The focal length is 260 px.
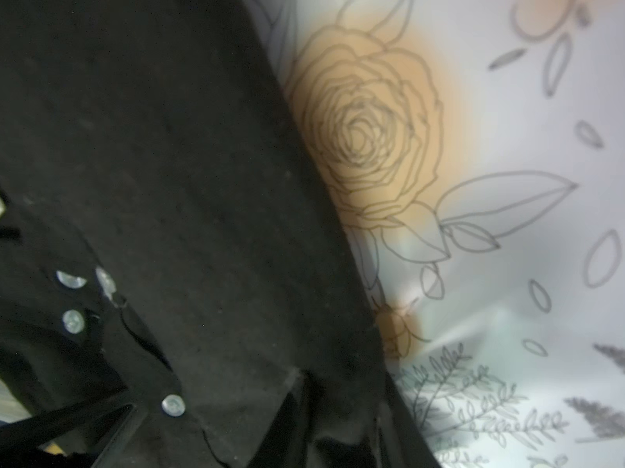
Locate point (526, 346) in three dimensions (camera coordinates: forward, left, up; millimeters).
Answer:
(64, -57, -28)

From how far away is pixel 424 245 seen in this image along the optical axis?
6.6 centimetres

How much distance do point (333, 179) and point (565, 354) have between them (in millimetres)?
73

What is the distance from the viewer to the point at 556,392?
65 millimetres

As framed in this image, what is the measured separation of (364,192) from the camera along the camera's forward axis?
68mm

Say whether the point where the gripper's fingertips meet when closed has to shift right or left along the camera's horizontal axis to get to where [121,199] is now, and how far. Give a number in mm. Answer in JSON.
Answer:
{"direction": "left", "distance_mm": 63}

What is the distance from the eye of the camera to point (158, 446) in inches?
6.24

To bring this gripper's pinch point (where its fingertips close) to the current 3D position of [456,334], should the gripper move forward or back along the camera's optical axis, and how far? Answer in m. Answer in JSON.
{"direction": "back", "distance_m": 0.022}

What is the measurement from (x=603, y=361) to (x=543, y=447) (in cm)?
3.8

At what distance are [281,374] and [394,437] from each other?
1.60 inches

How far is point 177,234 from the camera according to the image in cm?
7.9

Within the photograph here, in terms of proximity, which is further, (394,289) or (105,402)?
(105,402)

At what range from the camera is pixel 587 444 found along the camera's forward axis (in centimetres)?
6.7

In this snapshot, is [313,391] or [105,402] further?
[105,402]

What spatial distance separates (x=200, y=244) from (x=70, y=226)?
2.68 inches

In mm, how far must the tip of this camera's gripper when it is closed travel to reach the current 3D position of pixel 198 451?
101

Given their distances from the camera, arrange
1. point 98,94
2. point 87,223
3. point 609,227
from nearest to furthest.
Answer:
point 609,227, point 98,94, point 87,223

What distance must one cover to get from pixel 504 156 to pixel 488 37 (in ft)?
0.067

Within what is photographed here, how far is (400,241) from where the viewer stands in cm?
6.9

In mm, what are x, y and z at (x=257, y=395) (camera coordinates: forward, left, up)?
(100, 20, -56)

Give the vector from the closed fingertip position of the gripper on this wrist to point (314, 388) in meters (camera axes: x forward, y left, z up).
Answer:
(-0.009, 0.009, 0.004)

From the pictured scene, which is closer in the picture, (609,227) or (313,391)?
(609,227)

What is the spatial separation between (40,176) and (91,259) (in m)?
0.039

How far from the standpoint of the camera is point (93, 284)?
0.418ft

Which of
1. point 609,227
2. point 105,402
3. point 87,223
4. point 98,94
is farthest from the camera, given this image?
point 105,402

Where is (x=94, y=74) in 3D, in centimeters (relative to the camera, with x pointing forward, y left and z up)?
(6.6, 5.0, 3.4)

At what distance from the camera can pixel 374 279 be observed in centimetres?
7.8
